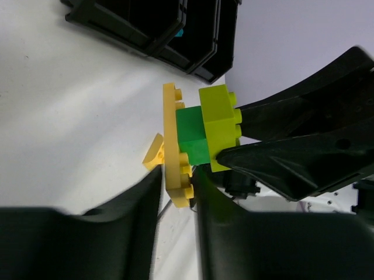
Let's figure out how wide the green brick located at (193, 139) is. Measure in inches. Somewhere near 0.7 in.
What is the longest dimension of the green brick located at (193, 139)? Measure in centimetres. I'd guess 4.0 cm.
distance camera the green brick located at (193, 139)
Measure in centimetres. Close to 14.3 cm.
